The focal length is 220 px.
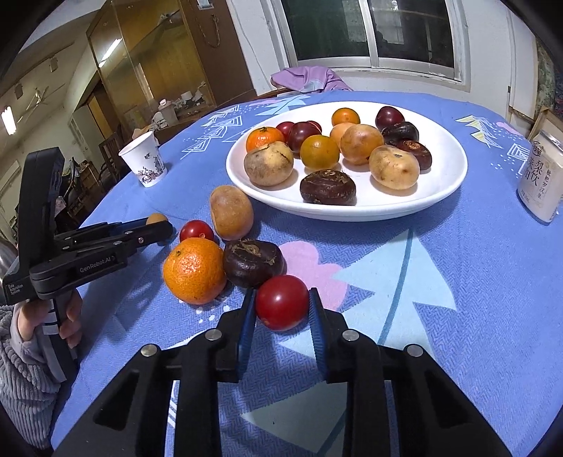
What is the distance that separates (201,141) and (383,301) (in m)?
0.448

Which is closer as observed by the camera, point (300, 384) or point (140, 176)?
point (300, 384)

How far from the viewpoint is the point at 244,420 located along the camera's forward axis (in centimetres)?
9.0

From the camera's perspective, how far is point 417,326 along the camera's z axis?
10.3cm

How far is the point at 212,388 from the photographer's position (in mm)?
53

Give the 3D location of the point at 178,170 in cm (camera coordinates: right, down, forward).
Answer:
(-18.0, -12.0, 33.1)

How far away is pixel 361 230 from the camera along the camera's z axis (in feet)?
0.518

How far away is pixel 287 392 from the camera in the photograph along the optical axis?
98mm

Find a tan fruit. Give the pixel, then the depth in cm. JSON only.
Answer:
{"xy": [231, 212], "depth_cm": 15.4}

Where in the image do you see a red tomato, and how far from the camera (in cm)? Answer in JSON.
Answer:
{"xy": [282, 302], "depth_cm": 10.7}

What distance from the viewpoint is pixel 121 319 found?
152 millimetres

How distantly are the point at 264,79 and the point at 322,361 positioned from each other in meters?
1.563

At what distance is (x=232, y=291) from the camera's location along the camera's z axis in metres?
0.150

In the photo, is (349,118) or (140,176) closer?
(349,118)

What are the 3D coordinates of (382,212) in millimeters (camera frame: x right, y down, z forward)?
(60, -17, 120)

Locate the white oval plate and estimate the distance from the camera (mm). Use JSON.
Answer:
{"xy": [352, 211], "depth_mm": 124}

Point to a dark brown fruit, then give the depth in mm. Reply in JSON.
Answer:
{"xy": [253, 262], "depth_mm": 127}

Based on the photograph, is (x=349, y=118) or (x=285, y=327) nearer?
(x=285, y=327)

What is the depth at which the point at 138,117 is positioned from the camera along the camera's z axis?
133.7cm

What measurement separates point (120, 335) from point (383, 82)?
1.434 m

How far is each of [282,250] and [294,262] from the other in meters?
0.015
